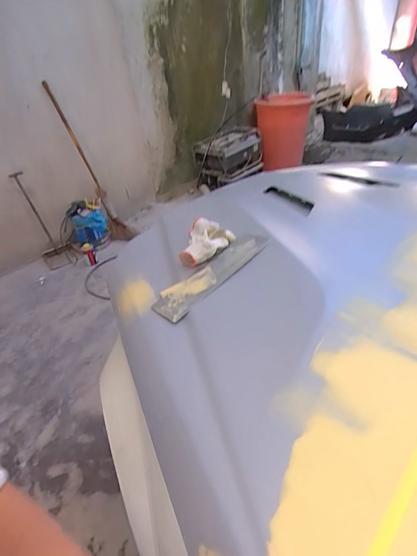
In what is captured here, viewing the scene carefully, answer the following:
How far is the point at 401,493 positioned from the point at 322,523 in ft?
0.324

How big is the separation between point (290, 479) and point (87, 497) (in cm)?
112.0

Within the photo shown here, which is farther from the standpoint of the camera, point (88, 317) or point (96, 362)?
point (88, 317)

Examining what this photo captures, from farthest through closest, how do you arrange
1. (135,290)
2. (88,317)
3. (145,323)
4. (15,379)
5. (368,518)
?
1. (88,317)
2. (15,379)
3. (135,290)
4. (145,323)
5. (368,518)

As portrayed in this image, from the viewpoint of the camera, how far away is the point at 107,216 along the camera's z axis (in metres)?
2.285

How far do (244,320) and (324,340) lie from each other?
0.229m

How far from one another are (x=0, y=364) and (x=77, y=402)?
58.7 cm

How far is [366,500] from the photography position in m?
0.386

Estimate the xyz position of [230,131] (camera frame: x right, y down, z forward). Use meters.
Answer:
(0.179, -1.191, 2.684)

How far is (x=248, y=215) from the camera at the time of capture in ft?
4.091

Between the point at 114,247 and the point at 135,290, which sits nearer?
the point at 135,290

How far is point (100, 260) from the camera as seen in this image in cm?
223.5

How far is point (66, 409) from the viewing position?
4.933 ft

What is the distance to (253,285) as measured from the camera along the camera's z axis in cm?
75.9

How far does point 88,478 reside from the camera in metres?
1.267

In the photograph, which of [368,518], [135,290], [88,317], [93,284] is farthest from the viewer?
[93,284]

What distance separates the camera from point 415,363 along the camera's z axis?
1.639 feet

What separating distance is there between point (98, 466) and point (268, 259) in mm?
1096

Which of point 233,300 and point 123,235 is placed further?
point 123,235

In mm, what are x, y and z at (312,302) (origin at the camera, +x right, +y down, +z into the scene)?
(239, 56, 756)

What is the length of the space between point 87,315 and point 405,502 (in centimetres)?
179.6

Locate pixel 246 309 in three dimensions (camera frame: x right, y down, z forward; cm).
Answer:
(8.7, 7.2, 75.3)

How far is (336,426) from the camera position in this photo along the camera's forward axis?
0.450 meters
